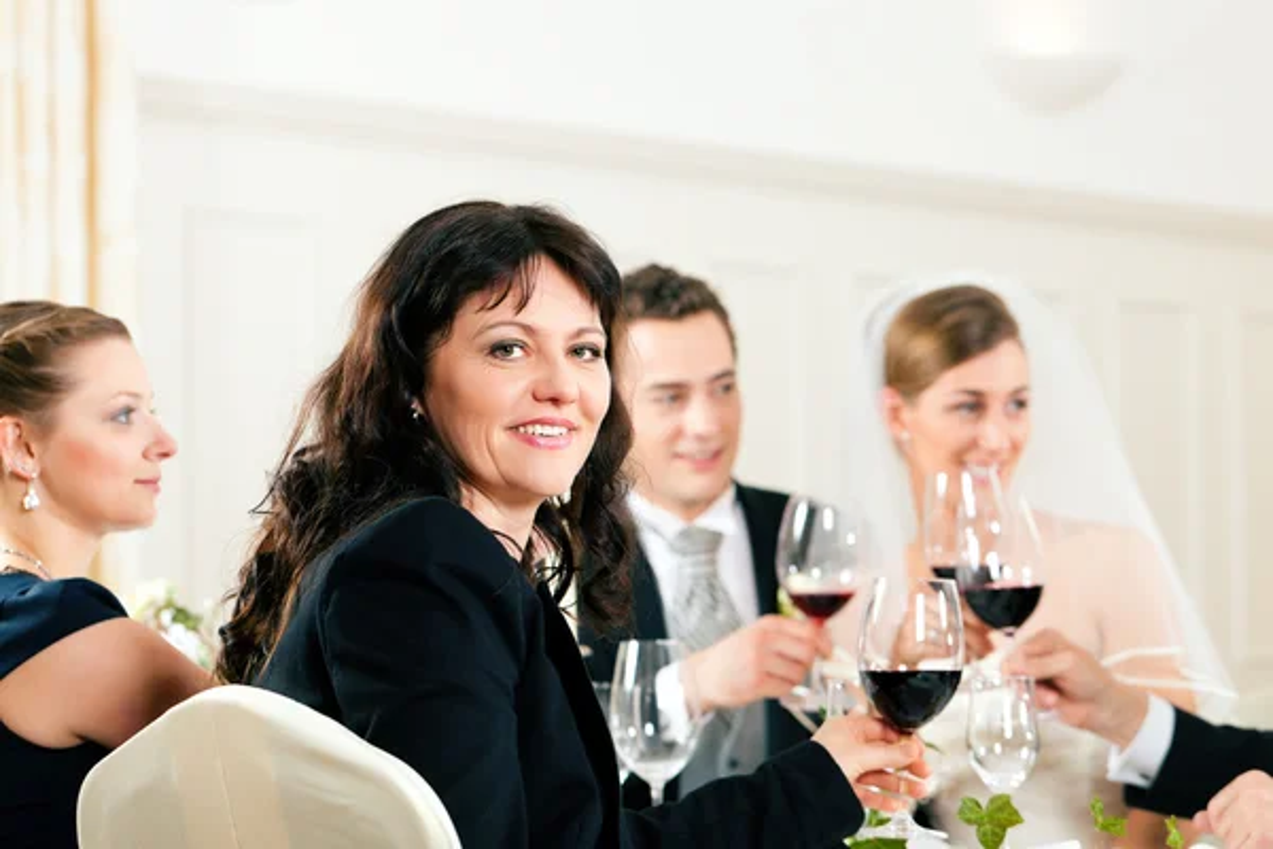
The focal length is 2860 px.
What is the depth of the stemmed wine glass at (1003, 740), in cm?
234.0
